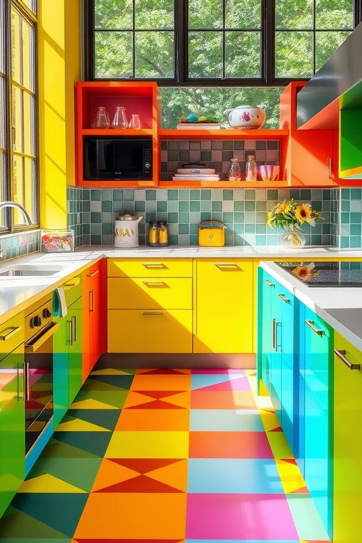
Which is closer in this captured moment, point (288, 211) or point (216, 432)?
point (216, 432)

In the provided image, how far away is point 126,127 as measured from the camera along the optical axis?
15.7 ft

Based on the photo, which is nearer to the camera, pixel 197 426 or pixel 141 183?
pixel 197 426

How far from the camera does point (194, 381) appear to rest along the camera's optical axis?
4.22 m

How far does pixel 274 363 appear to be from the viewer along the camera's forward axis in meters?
3.26

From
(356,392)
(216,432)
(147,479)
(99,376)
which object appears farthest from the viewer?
(99,376)

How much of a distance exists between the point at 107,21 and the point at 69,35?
552 mm

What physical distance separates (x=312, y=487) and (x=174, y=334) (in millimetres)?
2213

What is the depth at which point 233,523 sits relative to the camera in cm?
236

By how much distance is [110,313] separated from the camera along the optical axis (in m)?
4.42

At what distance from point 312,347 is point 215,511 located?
75cm

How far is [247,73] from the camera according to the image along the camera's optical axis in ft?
16.3

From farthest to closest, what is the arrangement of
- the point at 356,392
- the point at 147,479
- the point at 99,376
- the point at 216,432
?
the point at 99,376, the point at 216,432, the point at 147,479, the point at 356,392

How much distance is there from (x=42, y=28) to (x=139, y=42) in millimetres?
827

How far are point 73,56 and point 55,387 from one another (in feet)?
9.07

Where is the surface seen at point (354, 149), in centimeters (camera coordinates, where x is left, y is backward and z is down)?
(-91, -329, -64)

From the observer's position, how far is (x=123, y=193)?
201 inches

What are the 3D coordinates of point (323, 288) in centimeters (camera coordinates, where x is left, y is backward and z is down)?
(-56, -251, 7)

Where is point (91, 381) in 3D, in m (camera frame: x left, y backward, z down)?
(0.59, -4.21, 0.73)

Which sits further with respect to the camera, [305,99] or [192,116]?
[192,116]

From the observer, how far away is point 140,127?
4841mm

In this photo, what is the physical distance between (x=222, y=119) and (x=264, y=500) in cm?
337

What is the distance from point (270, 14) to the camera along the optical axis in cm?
490
